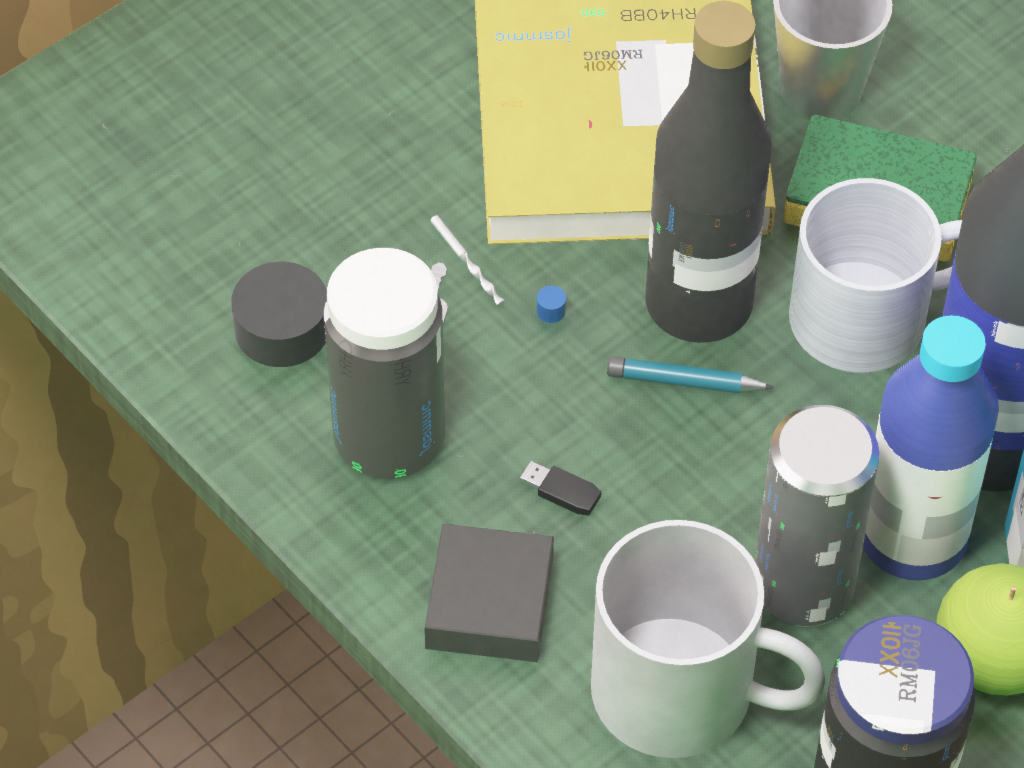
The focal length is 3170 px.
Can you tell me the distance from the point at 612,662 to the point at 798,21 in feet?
1.491

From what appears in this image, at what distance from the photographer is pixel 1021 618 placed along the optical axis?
5.147ft

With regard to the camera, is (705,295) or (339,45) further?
(339,45)

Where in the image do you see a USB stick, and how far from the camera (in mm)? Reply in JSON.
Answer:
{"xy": [562, 488], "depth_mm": 1673}

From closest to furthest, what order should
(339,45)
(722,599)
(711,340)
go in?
1. (722,599)
2. (711,340)
3. (339,45)

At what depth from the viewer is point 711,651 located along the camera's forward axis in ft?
5.320

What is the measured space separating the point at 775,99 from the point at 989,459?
28.6cm

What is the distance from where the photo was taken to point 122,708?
2.606m

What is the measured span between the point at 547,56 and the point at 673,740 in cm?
44.2

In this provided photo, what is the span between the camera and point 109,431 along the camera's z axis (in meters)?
2.309

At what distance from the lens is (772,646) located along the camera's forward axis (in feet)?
5.037

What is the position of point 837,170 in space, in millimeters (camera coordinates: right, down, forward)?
(182, -119, 1771)

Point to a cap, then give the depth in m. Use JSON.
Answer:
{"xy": [551, 304], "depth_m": 1.734}

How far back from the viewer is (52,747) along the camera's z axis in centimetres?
257.0

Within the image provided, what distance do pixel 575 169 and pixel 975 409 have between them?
325 millimetres

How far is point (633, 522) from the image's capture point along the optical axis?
1.670 metres

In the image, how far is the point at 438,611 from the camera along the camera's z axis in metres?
1.612

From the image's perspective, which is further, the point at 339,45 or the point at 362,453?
the point at 339,45

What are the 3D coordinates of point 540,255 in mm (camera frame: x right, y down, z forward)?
(16, -72, 1769)
